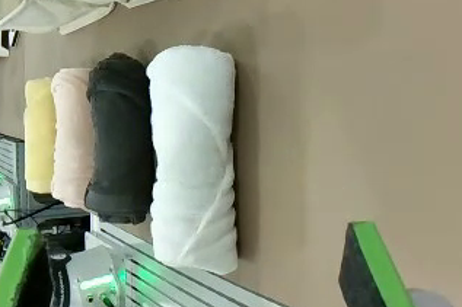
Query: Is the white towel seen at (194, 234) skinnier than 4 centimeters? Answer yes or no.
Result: no
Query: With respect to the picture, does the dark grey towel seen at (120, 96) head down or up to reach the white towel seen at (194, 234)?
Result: down
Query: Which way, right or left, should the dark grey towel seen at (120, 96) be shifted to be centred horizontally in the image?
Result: right
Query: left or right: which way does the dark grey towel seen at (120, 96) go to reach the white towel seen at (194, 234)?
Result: right
